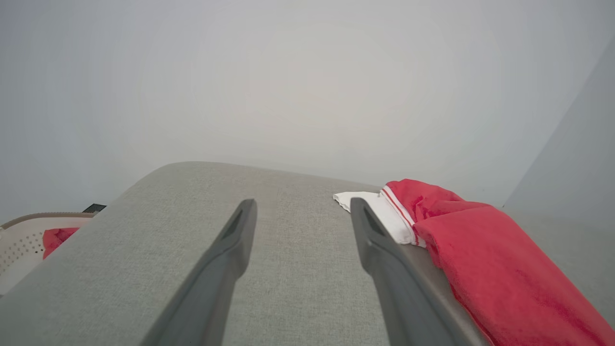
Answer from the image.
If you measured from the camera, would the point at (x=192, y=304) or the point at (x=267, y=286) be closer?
point at (x=192, y=304)

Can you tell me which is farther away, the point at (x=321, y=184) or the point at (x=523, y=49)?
point at (x=523, y=49)

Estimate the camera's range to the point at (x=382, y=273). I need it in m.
0.070

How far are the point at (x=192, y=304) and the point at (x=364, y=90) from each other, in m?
0.580

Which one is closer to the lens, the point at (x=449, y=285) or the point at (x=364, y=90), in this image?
point at (x=449, y=285)

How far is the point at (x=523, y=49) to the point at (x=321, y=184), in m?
0.574

